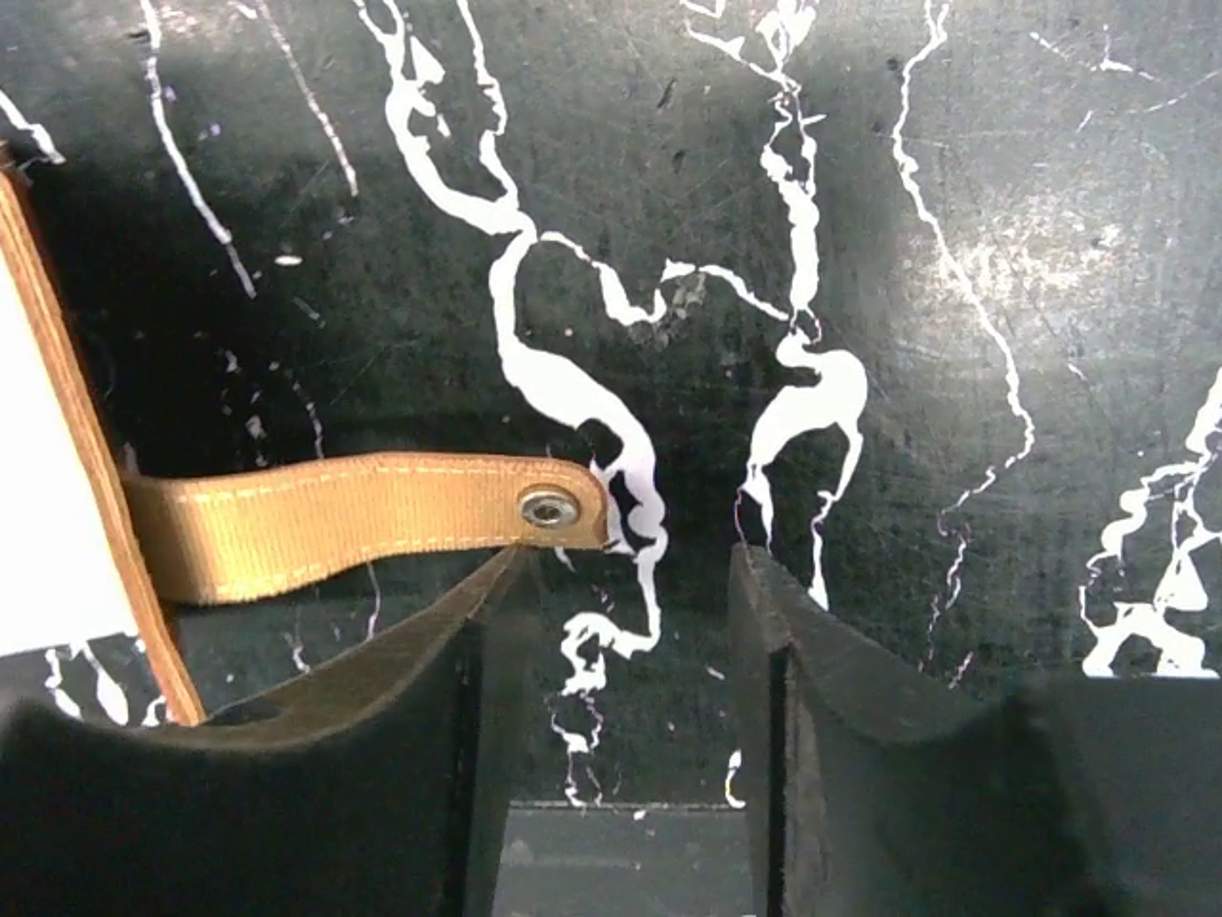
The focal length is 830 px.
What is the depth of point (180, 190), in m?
0.14
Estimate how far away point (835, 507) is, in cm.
15.5
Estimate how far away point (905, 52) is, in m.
0.12
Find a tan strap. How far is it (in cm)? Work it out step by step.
Pixel: (252, 533)
Edges: (140, 543), (604, 499)
Size in the image = √((604 − 140)² + (543 − 499)²) = 466 px
True size ≈ 9.4 cm
Depth = focal length × true size ÷ size in the image = 830 × 9.4 ÷ 466 = 16.7 cm
